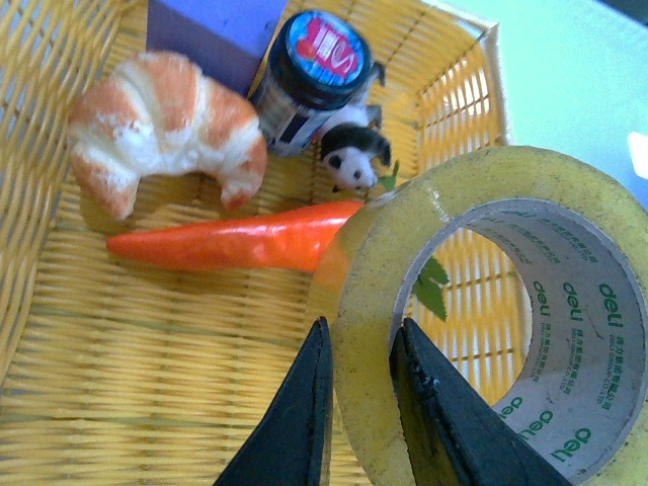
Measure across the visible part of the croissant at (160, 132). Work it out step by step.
Physical size ≈ 9.1 cm
Opposite edges: (69, 143), (258, 122)
Apparent size = √((258 − 69)² + (143 − 122)²) = 190 px
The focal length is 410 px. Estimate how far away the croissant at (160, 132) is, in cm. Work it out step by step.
Distance from the camera = focal length × physical size ÷ apparent size = 410 × 9.1 ÷ 190 = 19.6 cm
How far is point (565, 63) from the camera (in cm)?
44.3
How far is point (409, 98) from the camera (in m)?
0.314
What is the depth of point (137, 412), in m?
0.191
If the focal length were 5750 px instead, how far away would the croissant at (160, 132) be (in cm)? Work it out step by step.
Distance from the camera = focal length × physical size ÷ apparent size = 5750 × 9.1 ÷ 190 = 275.4 cm
